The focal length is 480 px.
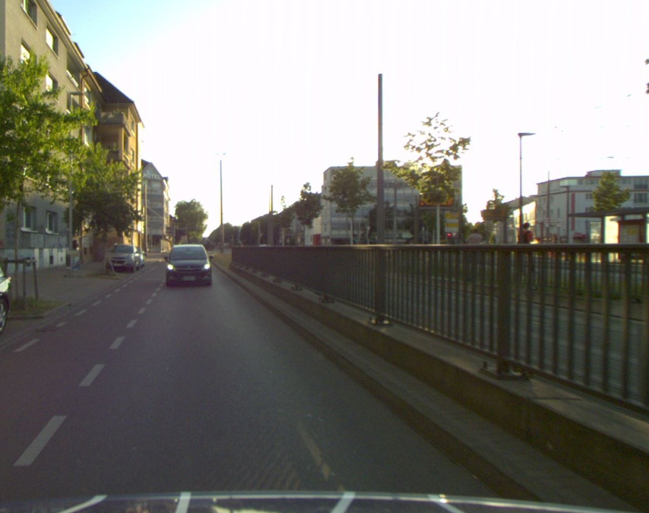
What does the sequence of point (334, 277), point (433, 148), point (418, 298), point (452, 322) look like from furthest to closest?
point (433, 148)
point (334, 277)
point (418, 298)
point (452, 322)

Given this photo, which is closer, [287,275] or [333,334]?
[333,334]

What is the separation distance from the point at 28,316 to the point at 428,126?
15611 millimetres

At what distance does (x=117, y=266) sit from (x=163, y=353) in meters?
20.4

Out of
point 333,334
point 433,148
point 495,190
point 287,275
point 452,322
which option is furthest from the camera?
point 495,190

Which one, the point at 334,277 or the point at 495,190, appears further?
the point at 495,190

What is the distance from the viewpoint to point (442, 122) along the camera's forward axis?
64.6ft

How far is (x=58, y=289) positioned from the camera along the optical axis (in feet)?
51.7

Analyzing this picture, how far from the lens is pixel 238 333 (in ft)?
29.3

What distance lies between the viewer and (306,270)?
1028cm

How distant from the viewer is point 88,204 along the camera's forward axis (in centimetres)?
2143

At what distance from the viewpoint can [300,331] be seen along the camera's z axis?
8464mm

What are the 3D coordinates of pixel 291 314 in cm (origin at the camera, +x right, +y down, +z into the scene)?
(-78, 123, 1043)

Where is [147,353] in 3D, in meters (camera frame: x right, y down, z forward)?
(-2.77, 1.55, 7.19)

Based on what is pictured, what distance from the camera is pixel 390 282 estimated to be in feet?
20.3

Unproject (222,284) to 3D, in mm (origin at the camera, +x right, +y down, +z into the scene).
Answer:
(-4231, 1173, 19492)

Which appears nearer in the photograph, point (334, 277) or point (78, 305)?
point (334, 277)

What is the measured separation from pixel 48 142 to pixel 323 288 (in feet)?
24.4

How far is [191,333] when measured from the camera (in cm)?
880

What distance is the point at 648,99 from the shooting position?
34.3 feet

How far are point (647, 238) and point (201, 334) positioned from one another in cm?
2703

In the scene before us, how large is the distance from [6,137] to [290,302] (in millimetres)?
7422

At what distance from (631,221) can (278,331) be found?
26.3m
